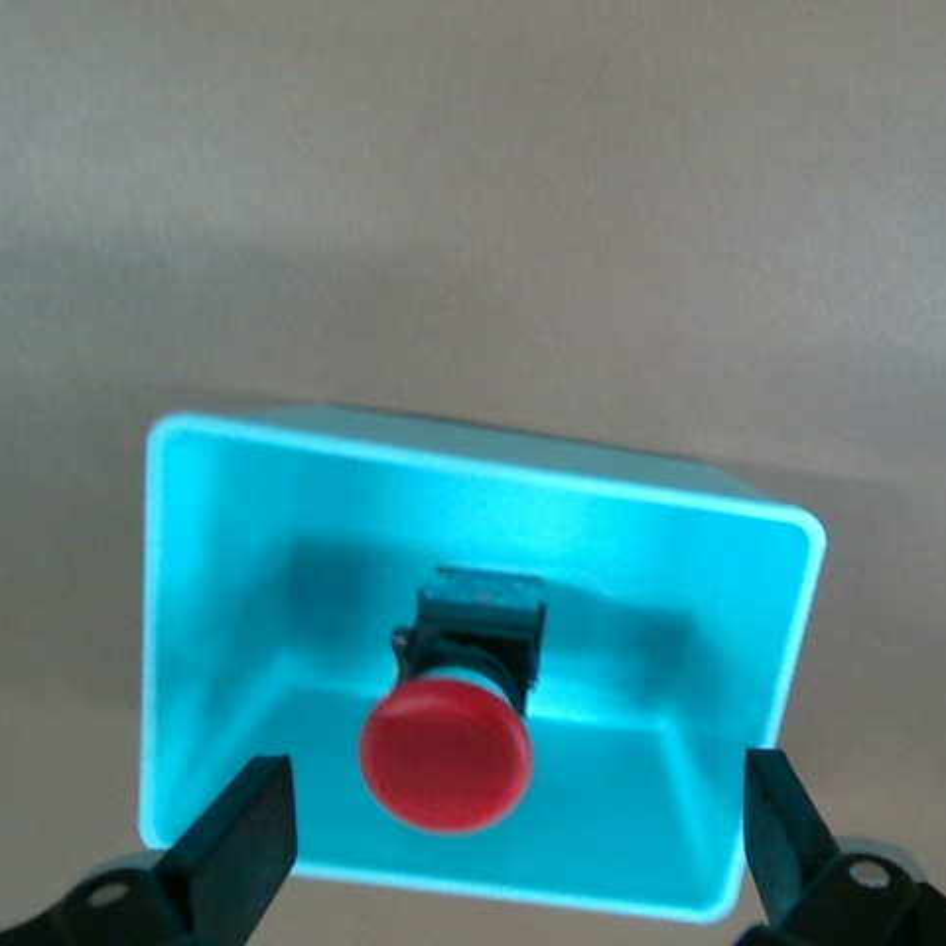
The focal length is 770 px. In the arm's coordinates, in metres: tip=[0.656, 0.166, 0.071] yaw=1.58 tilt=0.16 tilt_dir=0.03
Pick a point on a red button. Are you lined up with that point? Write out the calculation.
Red button: at (444, 747)
Going straight down, the gripper lands at: (524, 768)
Gap right in the image ≈ -0.017 m
Gap up in the image ≈ 0.005 m
Image right, in the arm's axes = (cos(yaw), sin(yaw)) = (cos(1.58), sin(1.58)) = (-0.009, 1.000)
Image up, in the arm's axes = (-sin(yaw), cos(yaw)) = (-1.000, -0.009)
Move = gap right × image right + gap up × image up = -0.017 × (-0.009, 1.000) + 0.005 × (-1.000, -0.009) = (-0.005, -0.017) m
Target = tip + move = (0.656, 0.166) + (-0.005, -0.017) = (0.651, 0.149) m
Length of the move = √((-0.005)² + (-0.017)²) = 0.018 m
Lined up (within 0.02 m)? 0.018 < 0.02, so yes
